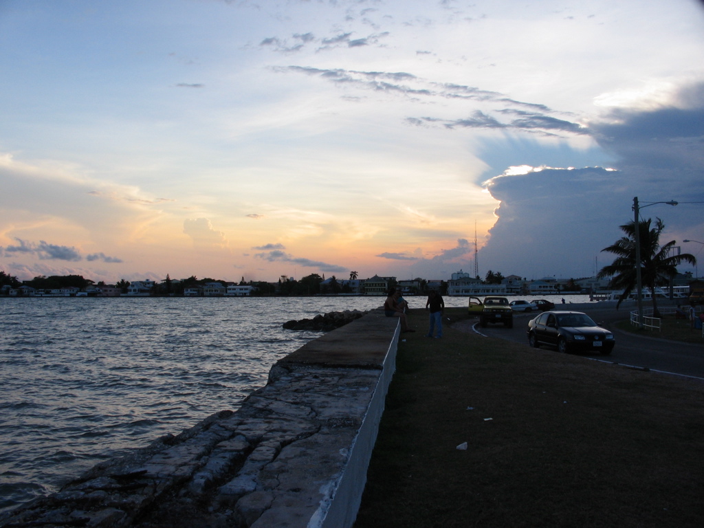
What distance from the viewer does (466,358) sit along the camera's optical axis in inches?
504

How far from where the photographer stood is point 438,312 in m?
17.5

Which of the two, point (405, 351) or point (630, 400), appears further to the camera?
point (405, 351)

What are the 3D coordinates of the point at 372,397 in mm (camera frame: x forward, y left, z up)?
(5949, -246, -1571)

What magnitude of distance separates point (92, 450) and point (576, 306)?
5418cm

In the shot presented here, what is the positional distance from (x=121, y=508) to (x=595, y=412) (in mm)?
6580

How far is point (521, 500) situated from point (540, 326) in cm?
1579

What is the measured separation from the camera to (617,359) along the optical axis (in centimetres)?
1558

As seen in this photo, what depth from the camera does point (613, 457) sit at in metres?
5.46

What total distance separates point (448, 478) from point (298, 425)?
1602 millimetres

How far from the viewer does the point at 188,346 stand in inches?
1142

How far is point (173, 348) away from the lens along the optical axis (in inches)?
1118

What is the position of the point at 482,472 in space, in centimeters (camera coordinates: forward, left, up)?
(512, -132, -211)

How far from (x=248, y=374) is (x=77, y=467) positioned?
9874 mm

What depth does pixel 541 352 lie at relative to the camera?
15.2m

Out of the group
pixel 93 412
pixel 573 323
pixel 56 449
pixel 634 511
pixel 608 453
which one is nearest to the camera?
pixel 634 511

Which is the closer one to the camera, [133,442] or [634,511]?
[634,511]

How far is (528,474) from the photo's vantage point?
5.01m

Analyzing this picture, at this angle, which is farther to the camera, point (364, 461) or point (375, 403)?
point (375, 403)

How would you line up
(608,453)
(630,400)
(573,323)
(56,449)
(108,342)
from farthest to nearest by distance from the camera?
(108,342), (573,323), (56,449), (630,400), (608,453)

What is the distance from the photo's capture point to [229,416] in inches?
208

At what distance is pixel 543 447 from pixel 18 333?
4344 cm

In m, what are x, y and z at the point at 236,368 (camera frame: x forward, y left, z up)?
(20.50, 4.66, -4.22)
